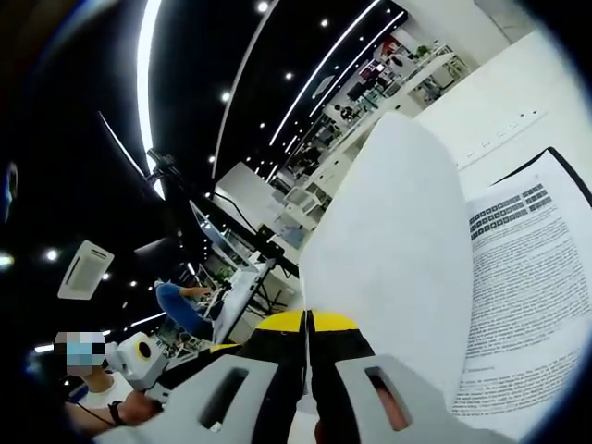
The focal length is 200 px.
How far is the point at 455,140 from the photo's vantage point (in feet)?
1.049

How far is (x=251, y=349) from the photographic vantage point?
0.214 ft

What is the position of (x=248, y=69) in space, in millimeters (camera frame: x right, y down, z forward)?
(-955, -2728, 2494)

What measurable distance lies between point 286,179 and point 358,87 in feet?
11.238

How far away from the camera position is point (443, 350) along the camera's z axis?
0.119 metres

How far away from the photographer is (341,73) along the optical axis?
4.679m

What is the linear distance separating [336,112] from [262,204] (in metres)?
3.330

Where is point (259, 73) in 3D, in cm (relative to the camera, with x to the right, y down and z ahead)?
(-82.7, -288.9, 279.2)

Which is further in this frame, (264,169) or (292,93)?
(264,169)

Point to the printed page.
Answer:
[527,268]

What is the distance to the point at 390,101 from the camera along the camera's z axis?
1.910 metres

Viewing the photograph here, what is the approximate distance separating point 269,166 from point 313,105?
2325 mm

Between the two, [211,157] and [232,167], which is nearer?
[211,157]

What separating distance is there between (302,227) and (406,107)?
307.3 cm

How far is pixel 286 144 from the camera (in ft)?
17.859

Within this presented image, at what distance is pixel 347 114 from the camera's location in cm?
467.0

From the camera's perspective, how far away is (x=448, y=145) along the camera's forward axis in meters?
0.339

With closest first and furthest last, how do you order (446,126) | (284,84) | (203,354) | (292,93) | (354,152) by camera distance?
(203,354) < (446,126) < (354,152) < (284,84) < (292,93)
